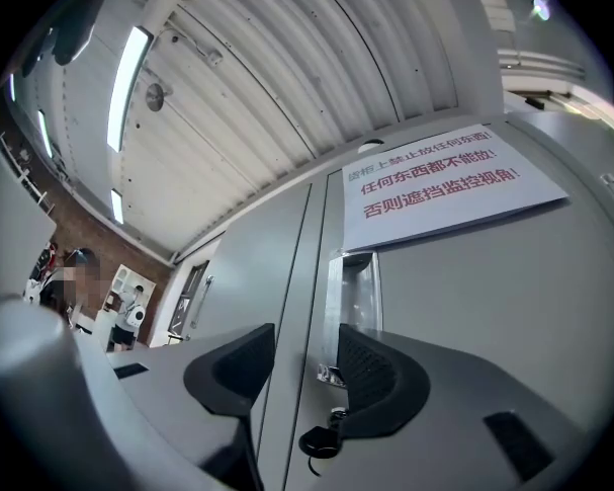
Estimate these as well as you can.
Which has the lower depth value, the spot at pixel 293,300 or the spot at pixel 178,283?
the spot at pixel 293,300
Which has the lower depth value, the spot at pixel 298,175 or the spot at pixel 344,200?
the spot at pixel 344,200
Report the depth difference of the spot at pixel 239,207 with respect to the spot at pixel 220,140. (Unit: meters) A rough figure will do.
approximately 0.6 m
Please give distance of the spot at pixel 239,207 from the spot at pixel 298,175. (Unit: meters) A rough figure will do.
approximately 0.9 m
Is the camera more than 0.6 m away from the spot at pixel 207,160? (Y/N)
Y
